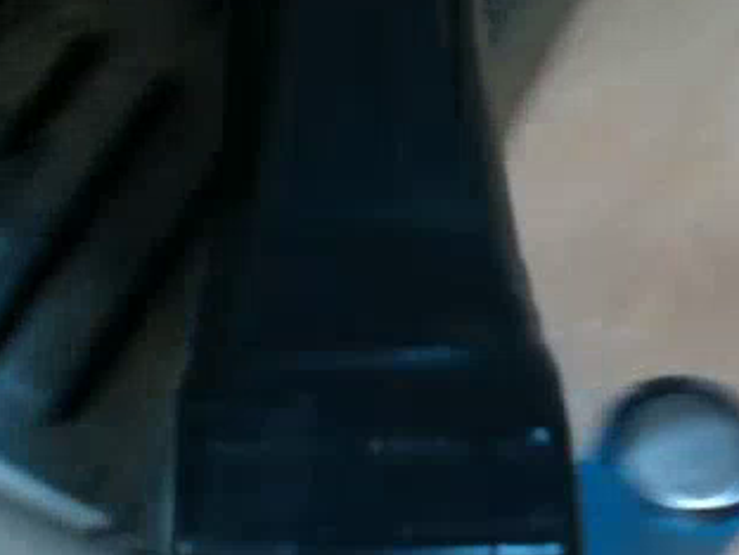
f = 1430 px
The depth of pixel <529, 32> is 11 in.
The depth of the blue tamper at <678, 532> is 8 in.
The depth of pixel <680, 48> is 13 in.
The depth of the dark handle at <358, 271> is 4 in.
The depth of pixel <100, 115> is 9 in.
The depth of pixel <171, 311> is 9 in.
